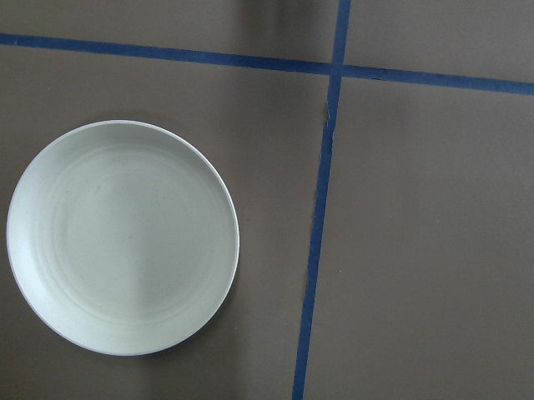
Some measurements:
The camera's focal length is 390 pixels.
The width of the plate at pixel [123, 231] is 20.7 centimeters.
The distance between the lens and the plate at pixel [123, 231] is 35.6 centimeters.
